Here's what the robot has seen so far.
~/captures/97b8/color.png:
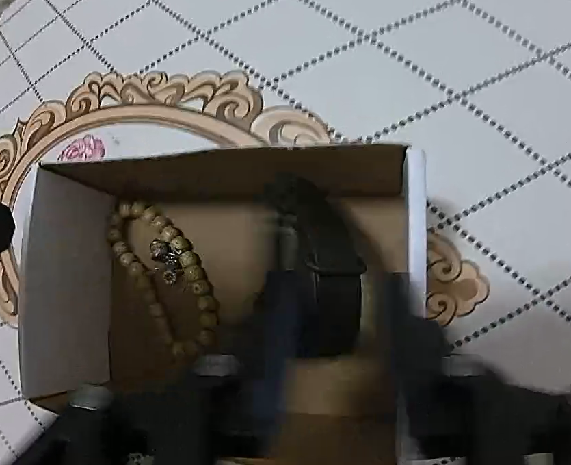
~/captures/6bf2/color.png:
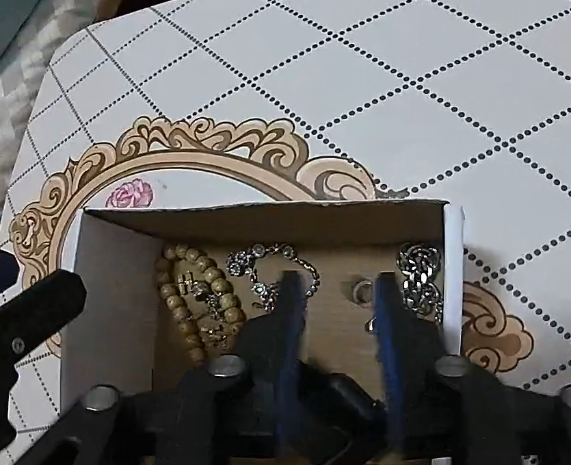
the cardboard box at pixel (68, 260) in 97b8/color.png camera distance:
0.207 m
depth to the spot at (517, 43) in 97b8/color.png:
0.199 m
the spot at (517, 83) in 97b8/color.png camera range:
0.197 m
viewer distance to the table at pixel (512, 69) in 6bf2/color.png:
0.198 m
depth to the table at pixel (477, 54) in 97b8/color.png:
0.204 m
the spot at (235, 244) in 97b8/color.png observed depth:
0.225 m
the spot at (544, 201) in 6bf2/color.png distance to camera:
0.181 m
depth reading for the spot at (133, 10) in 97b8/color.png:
0.273 m
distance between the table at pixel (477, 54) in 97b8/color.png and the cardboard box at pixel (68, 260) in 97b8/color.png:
0.254 m
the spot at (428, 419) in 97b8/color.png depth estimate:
0.075 m
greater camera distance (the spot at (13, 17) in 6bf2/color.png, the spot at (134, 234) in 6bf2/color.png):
the spot at (13, 17) in 6bf2/color.png
